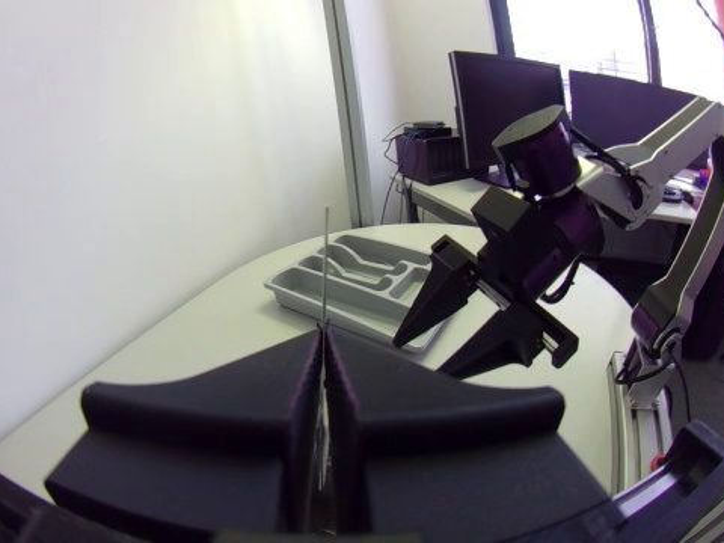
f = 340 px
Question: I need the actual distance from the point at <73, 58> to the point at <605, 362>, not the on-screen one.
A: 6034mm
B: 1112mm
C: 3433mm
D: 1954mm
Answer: B

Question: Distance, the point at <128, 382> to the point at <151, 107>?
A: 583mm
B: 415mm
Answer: A

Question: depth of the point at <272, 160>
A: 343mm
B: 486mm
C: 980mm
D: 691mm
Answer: C

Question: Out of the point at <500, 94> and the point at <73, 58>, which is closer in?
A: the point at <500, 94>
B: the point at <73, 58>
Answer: B

